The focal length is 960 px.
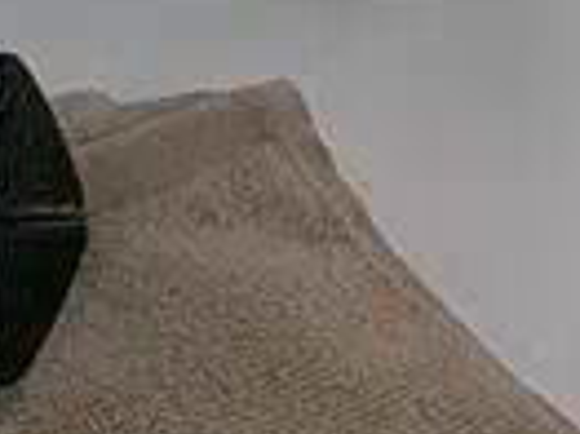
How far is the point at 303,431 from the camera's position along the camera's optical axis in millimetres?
202

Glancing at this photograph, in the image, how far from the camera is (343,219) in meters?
0.259

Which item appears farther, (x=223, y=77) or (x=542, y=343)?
(x=223, y=77)

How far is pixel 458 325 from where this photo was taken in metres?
0.248

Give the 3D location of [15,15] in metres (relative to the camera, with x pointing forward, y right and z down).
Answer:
(0.276, -0.075, -0.056)

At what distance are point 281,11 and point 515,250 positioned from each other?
11.5cm

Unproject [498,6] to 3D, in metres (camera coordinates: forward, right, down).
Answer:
(0.393, 0.087, -0.088)

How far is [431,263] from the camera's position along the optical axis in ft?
0.882

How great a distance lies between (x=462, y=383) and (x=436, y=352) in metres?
0.010

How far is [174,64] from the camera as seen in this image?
0.288 m

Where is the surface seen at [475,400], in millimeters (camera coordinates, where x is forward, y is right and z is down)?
(224, 44, 43)

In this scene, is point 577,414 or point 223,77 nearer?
point 577,414

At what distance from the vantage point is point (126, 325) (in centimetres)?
21.1

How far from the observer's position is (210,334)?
0.700 feet

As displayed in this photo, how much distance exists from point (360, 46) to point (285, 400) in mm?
161

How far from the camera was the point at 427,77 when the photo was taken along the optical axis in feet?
1.097

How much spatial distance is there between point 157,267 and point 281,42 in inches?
4.64

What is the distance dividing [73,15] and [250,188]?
7.9 centimetres

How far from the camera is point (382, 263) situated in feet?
0.826

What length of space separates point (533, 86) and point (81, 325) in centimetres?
21.4
